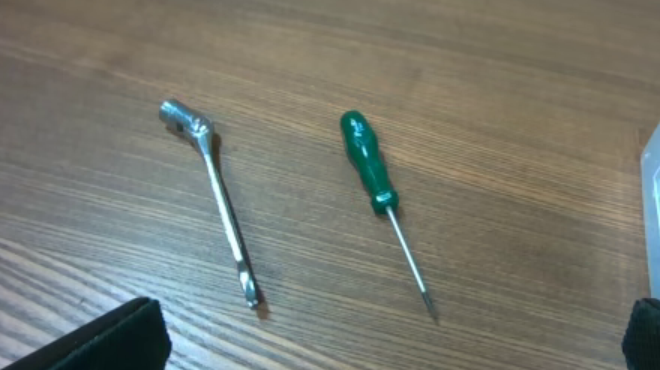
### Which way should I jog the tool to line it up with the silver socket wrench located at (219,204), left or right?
Left

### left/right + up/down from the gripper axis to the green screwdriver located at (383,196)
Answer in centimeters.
0.9 centimeters to the left, 6.9 centimeters down

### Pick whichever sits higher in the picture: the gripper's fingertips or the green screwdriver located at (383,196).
The green screwdriver located at (383,196)

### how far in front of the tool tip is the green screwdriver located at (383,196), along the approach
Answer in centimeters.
15.9 centimeters

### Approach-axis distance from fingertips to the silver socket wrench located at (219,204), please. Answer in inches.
6.0 inches

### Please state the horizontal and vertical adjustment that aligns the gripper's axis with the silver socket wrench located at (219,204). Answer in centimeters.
9.7 centimeters to the left, 7.0 centimeters down

